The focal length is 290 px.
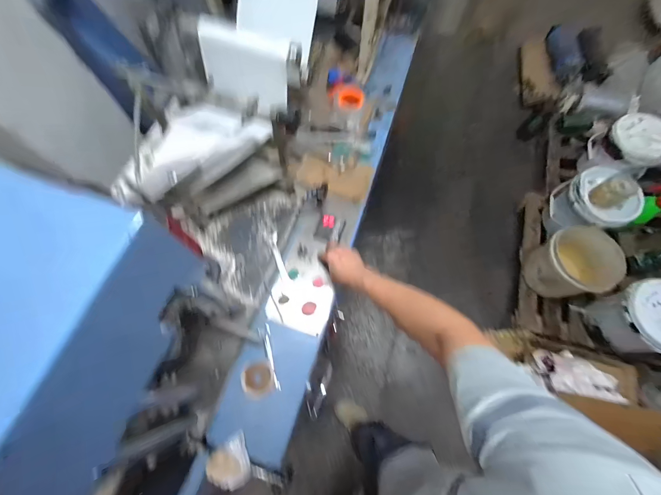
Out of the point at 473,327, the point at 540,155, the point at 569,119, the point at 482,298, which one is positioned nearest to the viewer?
the point at 473,327

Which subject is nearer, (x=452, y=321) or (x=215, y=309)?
(x=452, y=321)

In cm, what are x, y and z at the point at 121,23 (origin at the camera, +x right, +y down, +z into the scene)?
(-94.1, -100.6, 131.2)

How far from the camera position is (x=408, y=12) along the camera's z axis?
3.500 ft

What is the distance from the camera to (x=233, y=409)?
61.7cm

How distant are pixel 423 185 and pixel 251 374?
1.326m

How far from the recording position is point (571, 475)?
0.198m

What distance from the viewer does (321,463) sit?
122.2cm

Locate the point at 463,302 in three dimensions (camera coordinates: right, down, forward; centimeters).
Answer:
(70.4, 29.4, 155.0)

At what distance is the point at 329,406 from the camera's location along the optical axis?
1.325m

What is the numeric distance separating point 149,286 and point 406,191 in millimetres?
1463

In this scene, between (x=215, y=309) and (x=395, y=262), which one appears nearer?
(x=215, y=309)

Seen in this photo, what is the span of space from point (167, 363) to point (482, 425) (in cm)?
45.1

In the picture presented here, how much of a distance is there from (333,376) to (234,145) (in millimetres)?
1141

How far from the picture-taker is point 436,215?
1.593 m

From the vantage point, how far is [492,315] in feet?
4.769

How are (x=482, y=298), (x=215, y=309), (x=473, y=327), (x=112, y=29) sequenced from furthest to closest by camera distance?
(x=482, y=298) > (x=112, y=29) > (x=215, y=309) > (x=473, y=327)

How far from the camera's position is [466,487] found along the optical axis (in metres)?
0.262

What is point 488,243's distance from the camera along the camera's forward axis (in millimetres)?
1469

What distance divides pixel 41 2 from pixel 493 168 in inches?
81.59

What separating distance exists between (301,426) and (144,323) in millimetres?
1188

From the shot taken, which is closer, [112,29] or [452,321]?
[452,321]

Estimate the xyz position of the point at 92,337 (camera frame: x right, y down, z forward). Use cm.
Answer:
(-20.9, 7.9, 25.6)
